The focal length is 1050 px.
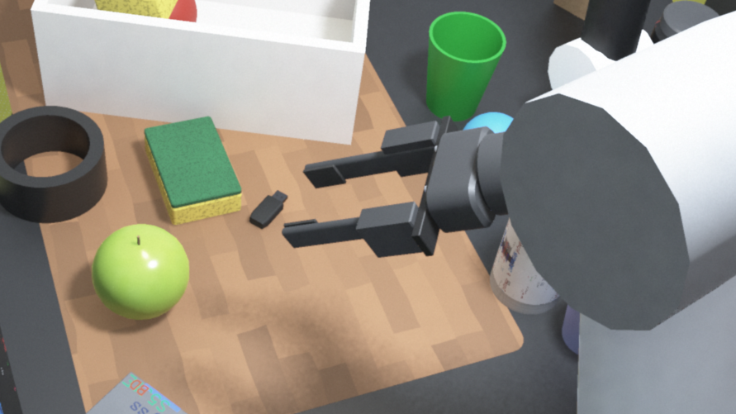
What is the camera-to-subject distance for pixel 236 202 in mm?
953

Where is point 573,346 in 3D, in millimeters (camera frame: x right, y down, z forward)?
(177, 120, 902)

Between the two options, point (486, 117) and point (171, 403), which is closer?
point (171, 403)

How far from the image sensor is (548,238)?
419 millimetres

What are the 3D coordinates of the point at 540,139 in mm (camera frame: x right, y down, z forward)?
(66, -26, 398)

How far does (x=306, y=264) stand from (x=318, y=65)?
0.601 feet

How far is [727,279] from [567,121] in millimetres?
88

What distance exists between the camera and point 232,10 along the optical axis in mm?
1147

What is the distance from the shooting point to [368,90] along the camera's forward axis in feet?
3.588

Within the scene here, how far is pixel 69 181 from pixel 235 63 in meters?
0.185

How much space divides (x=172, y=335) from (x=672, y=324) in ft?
1.768

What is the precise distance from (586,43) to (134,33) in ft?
1.363

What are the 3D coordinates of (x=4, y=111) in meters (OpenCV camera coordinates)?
(-0.778, -0.203, 2.242)

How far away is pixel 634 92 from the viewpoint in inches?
14.59

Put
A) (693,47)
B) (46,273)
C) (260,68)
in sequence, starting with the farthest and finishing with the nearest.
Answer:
1. (260,68)
2. (46,273)
3. (693,47)

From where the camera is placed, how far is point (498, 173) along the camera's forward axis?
2.071 ft

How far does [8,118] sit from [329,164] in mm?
365

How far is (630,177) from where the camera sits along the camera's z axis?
36.5cm

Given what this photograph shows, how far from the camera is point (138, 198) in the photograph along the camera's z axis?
96.2 centimetres

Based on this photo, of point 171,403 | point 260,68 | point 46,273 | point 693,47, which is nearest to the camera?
point 693,47

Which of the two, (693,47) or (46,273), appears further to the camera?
(46,273)

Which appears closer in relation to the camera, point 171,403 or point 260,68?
point 171,403

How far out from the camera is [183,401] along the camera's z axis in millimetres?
832
